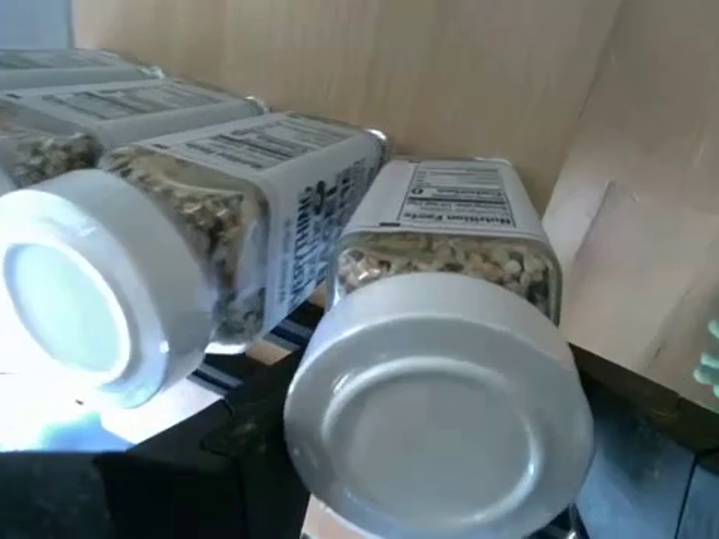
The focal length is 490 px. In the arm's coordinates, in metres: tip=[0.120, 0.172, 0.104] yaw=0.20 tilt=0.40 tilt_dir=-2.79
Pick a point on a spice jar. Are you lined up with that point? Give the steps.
Spice jar: pixel (438, 416)
Going straight down, the gripper lands at: (437, 357)
Error right in the picture ≈ 0.012 m
Error up in the picture ≈ 0.015 m (as if seen from straight overhead; perspective puts the point's pixel below the landing spot)
Picture right, in the arm's axes = (cos(yaw), sin(yaw)) = (cos(0.20), sin(0.20)) = (0.980, 0.199)
Picture up, in the arm's axes = (-sin(yaw), cos(yaw)) = (-0.199, 0.980)
Move = error right × picture right + error up × picture up = 0.012 × (0.980, 0.199) + 0.015 × (-0.199, 0.980) = (0.009, 0.017) m
Target = tip + move = (0.120, 0.172) + (0.009, 0.017) = (0.129, 0.189) m
Length of the move = √(0.009² + 0.017²) = 0.019 m
Lined up (within 0.02 m)? 0.019 < 0.02, so yes
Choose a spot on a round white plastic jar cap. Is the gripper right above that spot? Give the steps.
Round white plastic jar cap: pixel (95, 279)
Going straight down, the gripper lands at: (437, 357)
Error right in the picture ≈ -0.047 m
Error up in the picture ≈ 0.028 m
Picture right, in the arm's axes = (cos(yaw), sin(yaw)) = (cos(0.20), sin(0.20)) = (0.980, 0.199)
Picture up, in the arm's axes = (-sin(yaw), cos(yaw)) = (-0.199, 0.980)
Move = error right × picture right + error up × picture up = -0.047 × (0.980, 0.199) + 0.028 × (-0.199, 0.980) = (-0.052, 0.018) m
Target = tip + move = (0.120, 0.172) + (-0.052, 0.018) = (0.068, 0.190) m
Length of the move = √((-0.052)² + 0.018²) = 0.055 m
Lined up (within 0.02 m)? 0.055 ≥ 0.02, so no
